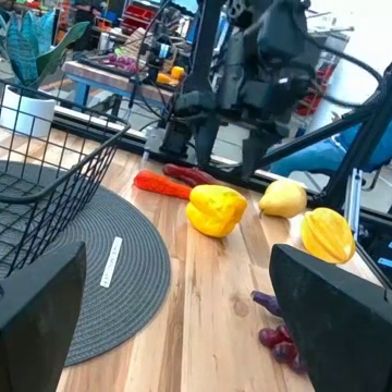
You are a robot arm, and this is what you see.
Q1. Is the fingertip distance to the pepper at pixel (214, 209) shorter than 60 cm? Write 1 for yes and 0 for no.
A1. 1

